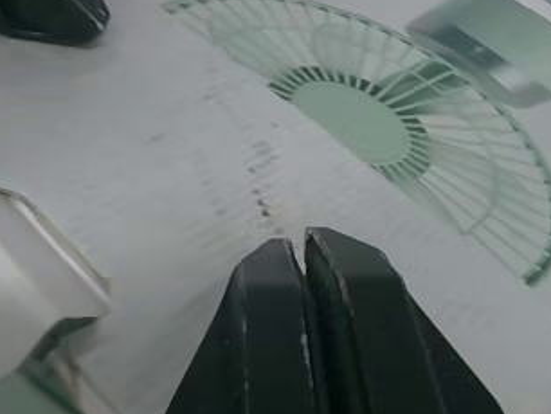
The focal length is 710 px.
The spot at (393, 409) has a depth from the camera of 6 cm.
From where the picture was taken, the spot at (501, 103) is about 20 cm away.
From the lens, the spot at (207, 191) is about 13 cm away.
The distance between the lens and the spot at (179, 243) is 12 cm.
The spot at (476, 278) appears at a camera distance of 14 cm.
Along the camera's viewing axis, the spot at (184, 198) is 13 cm out.
The estimated depth of the spot at (326, 310) from the camera is 8 cm.
